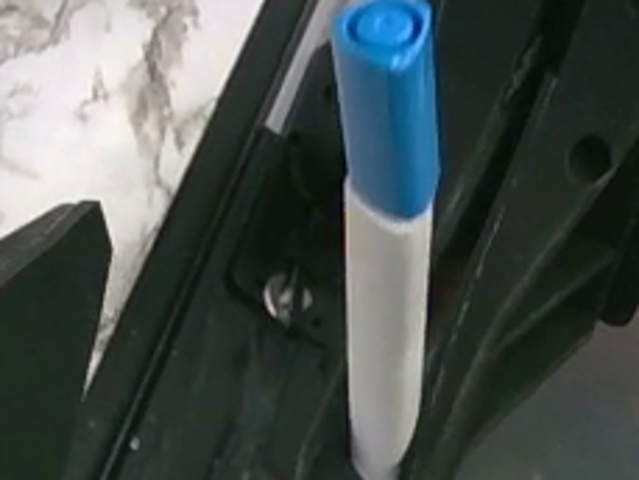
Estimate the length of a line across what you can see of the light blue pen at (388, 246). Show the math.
Actual span ≈ 1.2 cm
Opposite edges: (348, 248), (431, 245)
Span in pixels = √((431 - 348)² + (248 - 245)²) = 83 px
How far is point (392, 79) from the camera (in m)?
0.129
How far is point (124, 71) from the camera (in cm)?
57.7
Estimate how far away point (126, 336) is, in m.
0.505
